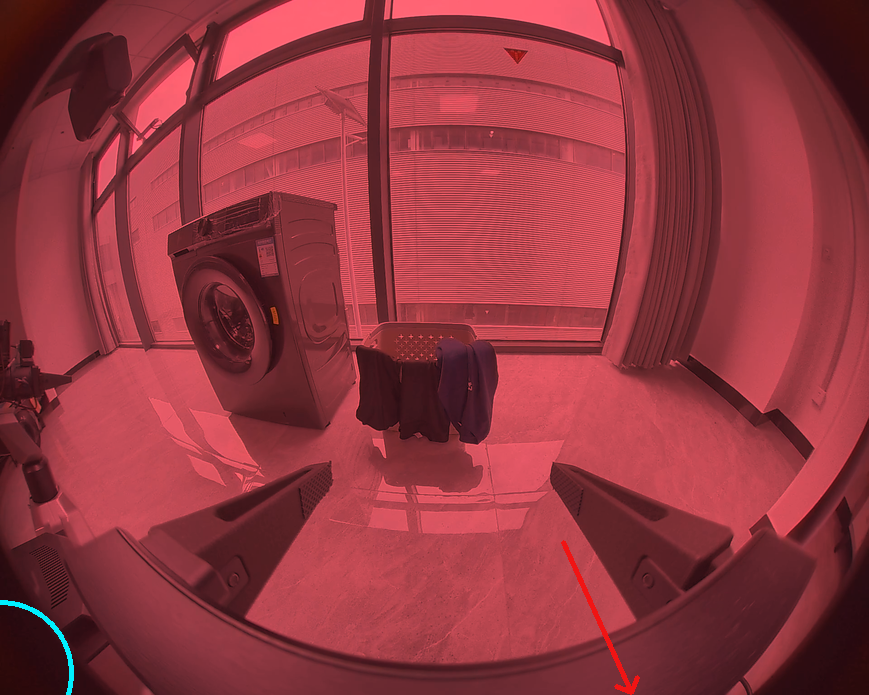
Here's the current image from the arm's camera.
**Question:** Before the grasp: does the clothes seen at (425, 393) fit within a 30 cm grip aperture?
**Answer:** yes

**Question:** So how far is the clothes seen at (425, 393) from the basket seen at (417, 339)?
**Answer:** approximately 29.2 cm

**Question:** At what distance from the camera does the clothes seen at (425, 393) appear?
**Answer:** approximately 70.6 cm

